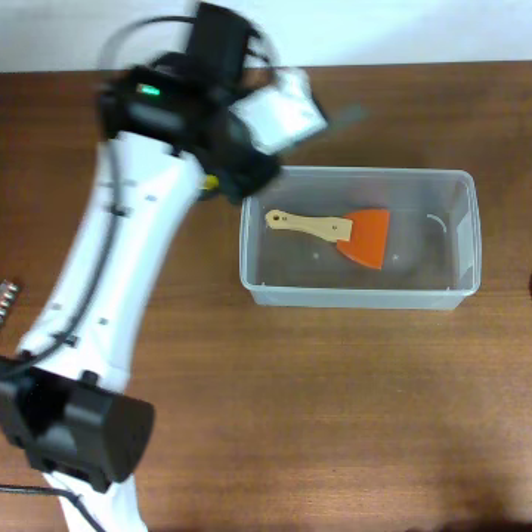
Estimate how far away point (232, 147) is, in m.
0.612
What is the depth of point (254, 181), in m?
0.669
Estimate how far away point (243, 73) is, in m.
0.588
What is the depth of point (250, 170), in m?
0.670
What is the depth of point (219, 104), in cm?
51.5
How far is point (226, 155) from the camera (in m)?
0.613
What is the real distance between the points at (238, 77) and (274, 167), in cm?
10.9
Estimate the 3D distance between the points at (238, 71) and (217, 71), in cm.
3.6
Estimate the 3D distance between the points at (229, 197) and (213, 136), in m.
0.156
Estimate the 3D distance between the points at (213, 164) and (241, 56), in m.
0.101
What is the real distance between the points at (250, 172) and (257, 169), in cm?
0.8
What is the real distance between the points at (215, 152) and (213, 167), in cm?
4.6
